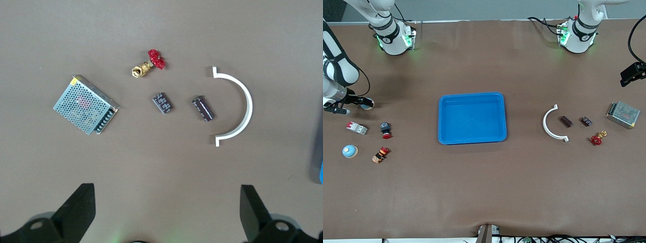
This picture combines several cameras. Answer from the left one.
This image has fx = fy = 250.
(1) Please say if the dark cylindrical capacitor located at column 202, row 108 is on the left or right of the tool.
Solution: Right
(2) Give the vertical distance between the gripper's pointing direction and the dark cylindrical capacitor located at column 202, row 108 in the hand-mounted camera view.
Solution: Up 1.4 centimetres
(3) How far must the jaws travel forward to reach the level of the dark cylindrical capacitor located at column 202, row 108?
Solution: Around 43.4 centimetres
